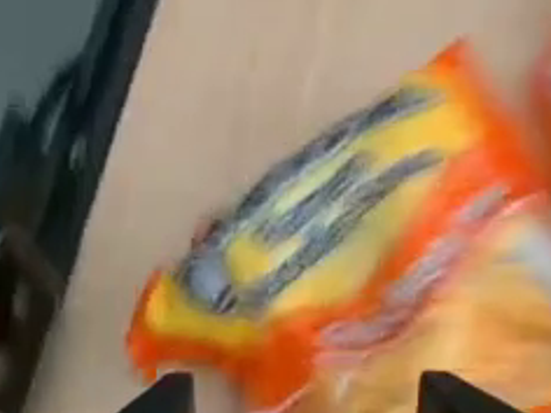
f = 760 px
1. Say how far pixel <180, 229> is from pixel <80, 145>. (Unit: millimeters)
47 mm
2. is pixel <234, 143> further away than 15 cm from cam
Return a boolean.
true
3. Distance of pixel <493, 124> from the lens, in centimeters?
21.5 cm
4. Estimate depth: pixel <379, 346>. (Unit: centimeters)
18.5 cm
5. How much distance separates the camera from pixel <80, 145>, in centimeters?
25.5 cm
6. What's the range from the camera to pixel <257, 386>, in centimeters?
19.6 cm
